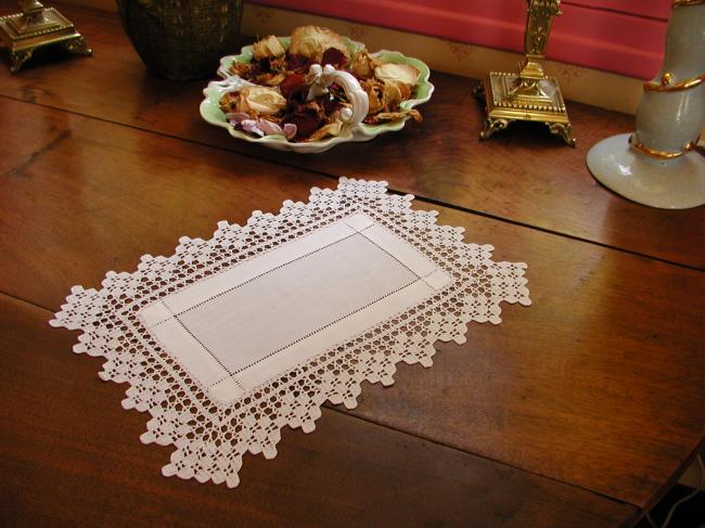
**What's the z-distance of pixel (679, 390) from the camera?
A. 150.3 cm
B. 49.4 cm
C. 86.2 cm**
C

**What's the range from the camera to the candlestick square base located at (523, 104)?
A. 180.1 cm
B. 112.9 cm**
B

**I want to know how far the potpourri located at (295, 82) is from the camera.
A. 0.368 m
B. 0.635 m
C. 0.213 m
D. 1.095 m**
D

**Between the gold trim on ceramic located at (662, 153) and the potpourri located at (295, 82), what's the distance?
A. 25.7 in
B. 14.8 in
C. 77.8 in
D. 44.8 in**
B

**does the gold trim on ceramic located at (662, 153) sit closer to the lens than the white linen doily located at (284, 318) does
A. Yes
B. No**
B

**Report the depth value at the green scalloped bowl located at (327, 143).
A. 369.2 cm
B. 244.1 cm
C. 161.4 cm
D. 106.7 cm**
D

